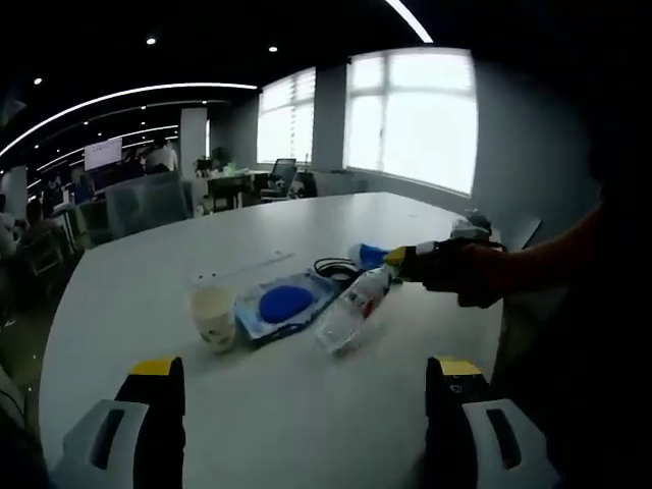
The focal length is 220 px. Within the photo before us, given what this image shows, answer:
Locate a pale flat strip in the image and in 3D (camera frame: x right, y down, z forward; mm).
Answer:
(242, 267), at (-188, 24, 530)

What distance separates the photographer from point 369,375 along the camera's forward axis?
0.272 metres

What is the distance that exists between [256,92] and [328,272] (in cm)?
532.5

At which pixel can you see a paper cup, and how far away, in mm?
(212, 314), 265 mm

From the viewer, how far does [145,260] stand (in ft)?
1.784

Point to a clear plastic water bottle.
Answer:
(350, 306)

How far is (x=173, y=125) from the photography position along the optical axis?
4089 mm

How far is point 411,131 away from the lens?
2.014 meters

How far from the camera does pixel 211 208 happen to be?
120.23 inches

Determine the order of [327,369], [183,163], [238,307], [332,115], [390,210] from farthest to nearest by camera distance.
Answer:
[183,163] → [332,115] → [390,210] → [238,307] → [327,369]

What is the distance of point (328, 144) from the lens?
294.8cm

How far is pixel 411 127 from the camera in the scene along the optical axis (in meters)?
1.995

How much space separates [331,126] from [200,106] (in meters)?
4.053

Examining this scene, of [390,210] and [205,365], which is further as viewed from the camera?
[390,210]

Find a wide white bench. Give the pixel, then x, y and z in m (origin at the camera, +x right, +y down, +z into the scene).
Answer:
[132, 295], at (-0.456, 0.094, 0.386)

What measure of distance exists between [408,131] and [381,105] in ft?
1.754

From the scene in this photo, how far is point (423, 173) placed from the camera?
6.856 ft

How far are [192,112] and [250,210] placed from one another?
17.779ft

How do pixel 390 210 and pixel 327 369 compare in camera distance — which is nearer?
pixel 327 369

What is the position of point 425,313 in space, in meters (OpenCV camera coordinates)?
(0.219, 0.111, 0.386)

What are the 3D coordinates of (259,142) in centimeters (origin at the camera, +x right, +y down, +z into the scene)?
(-130.2, -262.9, 428.1)
